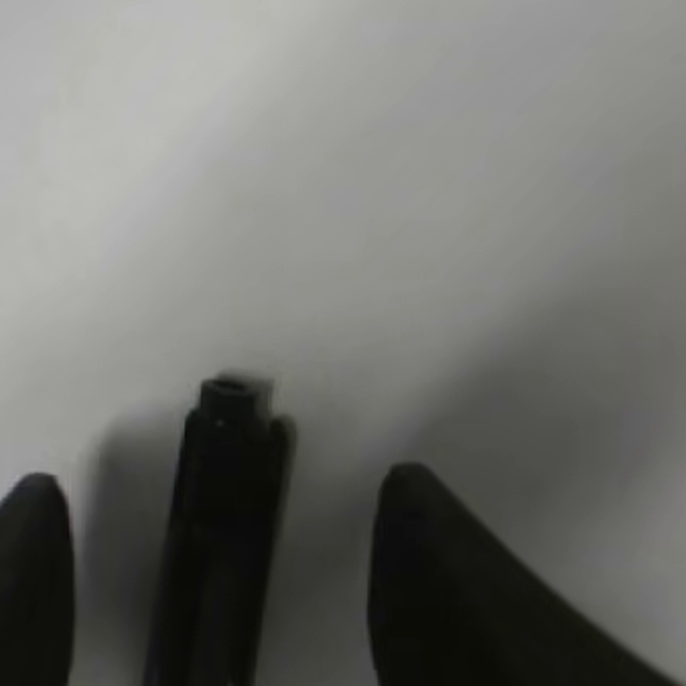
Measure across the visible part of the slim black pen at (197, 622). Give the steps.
True size ~ 1.5 cm
Edge pixels: (153, 615), (259, 633)
Size in the image = sqrt((259 - 153)**2 + (633 - 615)**2) = 108 px
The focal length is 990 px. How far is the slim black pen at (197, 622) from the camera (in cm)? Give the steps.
Depth = focal length * true size / size in the image = 990 * 1.5 / 108 = 13.8 cm
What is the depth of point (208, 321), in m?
0.13
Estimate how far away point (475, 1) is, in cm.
12.3
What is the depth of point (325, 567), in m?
0.14
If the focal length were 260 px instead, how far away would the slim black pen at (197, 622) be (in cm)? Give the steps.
Depth = focal length * true size / size in the image = 260 * 1.5 / 108 = 3.6 cm
